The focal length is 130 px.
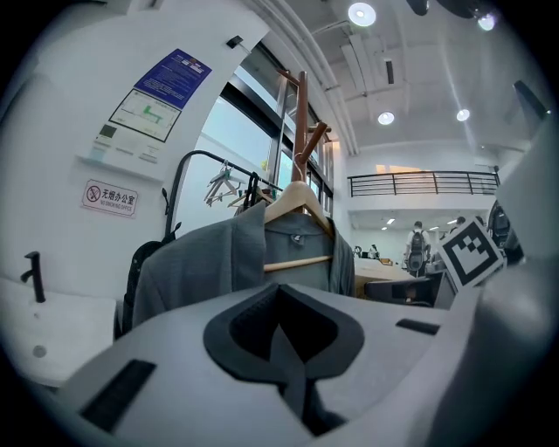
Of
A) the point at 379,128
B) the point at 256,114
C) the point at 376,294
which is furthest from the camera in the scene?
the point at 379,128

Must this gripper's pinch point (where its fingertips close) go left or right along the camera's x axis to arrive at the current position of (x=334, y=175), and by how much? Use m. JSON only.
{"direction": "right", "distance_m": 1.703}

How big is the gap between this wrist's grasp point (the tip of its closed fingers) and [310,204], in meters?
0.17

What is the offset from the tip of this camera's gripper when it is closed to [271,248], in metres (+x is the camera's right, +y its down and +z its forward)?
(-0.019, -0.012, 0.082)

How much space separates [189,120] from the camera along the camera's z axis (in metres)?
0.50

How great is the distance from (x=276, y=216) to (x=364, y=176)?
5165 mm

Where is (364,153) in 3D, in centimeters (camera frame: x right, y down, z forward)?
(326.2, -256.7, 416.3)

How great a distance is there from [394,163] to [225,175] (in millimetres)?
5392

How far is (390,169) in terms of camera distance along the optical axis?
3535 mm

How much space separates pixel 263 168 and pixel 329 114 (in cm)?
322.7

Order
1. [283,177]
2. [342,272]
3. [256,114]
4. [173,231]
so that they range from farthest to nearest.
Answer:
[283,177]
[256,114]
[173,231]
[342,272]

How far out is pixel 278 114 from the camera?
158.1 centimetres

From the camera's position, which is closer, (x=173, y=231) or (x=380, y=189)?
(x=173, y=231)

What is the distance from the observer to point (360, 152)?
4.28m

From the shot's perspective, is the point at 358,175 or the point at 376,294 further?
the point at 358,175

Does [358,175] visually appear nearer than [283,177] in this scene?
No

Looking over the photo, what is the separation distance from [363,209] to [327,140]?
2.56m

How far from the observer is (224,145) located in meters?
1.05

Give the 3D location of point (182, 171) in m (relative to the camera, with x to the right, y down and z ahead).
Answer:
(-0.445, -0.227, 0.508)

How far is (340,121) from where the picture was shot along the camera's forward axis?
3.21 meters

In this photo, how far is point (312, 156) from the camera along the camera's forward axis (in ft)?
7.52

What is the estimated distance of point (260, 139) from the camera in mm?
1426

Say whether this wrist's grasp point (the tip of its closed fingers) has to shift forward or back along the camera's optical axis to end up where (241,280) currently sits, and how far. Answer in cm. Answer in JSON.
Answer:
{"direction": "forward", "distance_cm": 2.8}

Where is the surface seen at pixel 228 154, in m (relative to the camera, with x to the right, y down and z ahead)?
(-0.458, -0.609, 1.086)

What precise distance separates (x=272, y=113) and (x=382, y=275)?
1883 mm

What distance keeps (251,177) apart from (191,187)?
422mm

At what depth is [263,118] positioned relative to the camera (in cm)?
134.3
